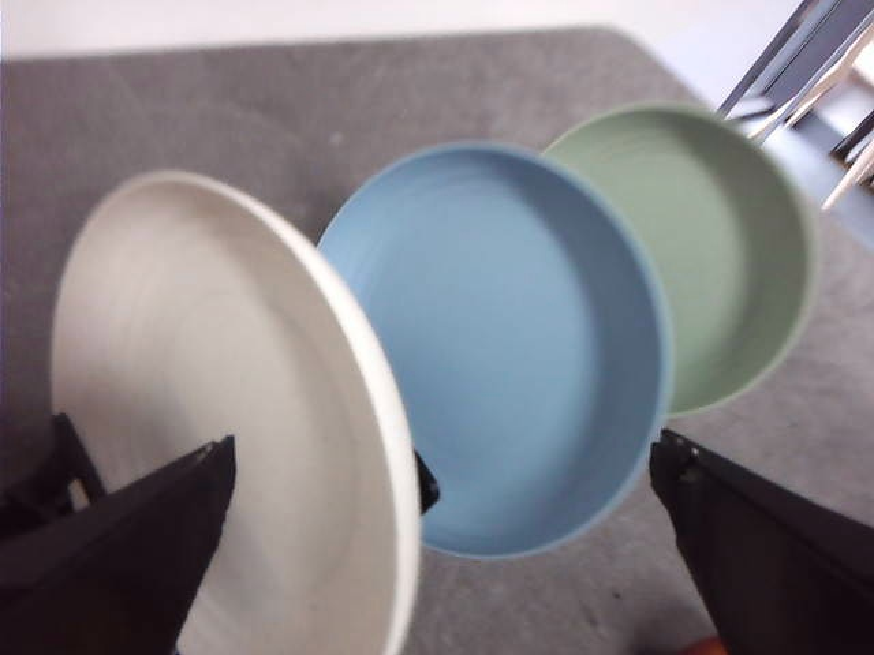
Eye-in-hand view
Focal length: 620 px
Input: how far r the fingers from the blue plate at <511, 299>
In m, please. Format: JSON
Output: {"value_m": 0.185}
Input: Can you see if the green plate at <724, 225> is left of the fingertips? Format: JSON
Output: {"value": false}
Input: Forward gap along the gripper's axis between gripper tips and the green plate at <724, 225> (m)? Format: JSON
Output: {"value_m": 0.265}
